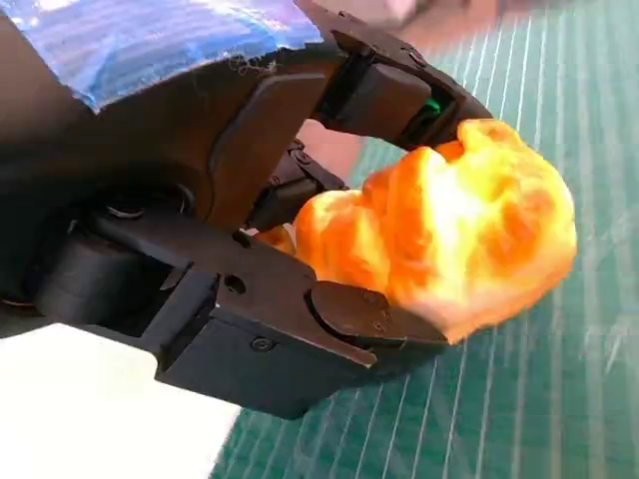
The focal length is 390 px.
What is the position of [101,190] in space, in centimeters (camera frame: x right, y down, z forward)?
(-3.2, -0.8, 5.7)

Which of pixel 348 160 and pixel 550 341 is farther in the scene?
pixel 348 160

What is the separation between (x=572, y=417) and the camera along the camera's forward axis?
0.109 meters

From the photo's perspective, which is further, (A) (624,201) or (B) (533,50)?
(B) (533,50)

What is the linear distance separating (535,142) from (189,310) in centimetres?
19.4

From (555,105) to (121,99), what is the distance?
22.2cm

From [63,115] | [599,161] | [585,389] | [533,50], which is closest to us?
[63,115]

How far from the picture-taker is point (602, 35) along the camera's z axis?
223 millimetres

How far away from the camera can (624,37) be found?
21.1 centimetres

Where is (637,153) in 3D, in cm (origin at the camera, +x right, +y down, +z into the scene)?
(12.9, -3.6, 15.7)

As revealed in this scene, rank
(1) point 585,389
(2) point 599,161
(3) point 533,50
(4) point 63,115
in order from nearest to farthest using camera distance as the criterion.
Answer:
(4) point 63,115
(1) point 585,389
(2) point 599,161
(3) point 533,50

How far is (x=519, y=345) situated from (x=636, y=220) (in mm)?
63

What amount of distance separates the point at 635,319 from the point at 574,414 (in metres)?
0.035

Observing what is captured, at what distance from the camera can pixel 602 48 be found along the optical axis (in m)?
0.215

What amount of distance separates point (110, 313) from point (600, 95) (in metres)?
0.231

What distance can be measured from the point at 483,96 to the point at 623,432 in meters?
0.208

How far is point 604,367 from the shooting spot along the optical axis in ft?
0.371

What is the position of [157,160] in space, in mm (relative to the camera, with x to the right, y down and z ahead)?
(-25, -13, 60)

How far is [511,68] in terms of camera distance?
0.831 ft

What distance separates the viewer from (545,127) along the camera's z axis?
0.198m

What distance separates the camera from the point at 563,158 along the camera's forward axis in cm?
17.7

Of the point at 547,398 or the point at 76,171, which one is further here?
the point at 547,398

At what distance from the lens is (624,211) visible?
14.3cm
